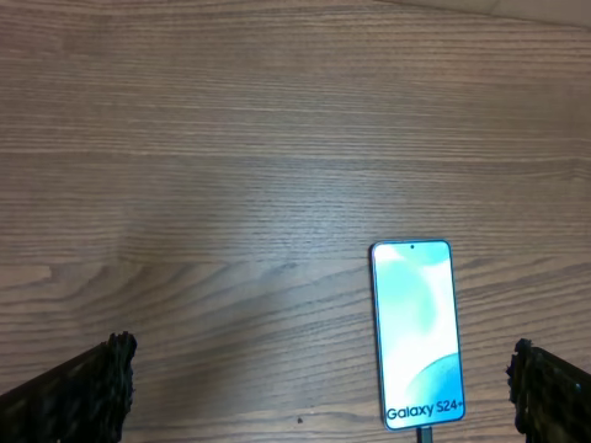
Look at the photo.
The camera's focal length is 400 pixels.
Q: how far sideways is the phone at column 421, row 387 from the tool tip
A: Right by 0.082 m.
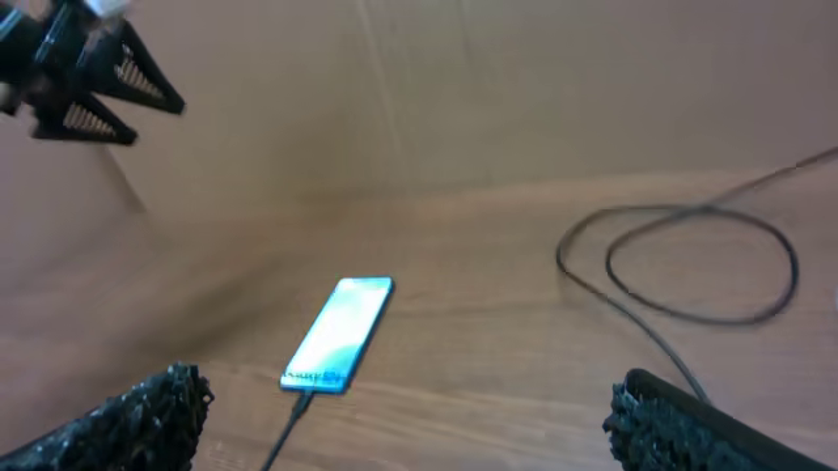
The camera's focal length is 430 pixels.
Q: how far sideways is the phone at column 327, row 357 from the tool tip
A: Left by 0.089 m.
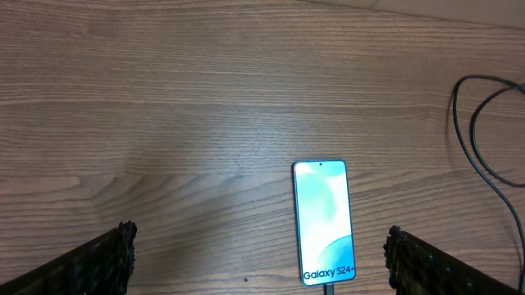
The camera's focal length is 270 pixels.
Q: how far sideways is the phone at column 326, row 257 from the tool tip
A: Right by 0.082 m.
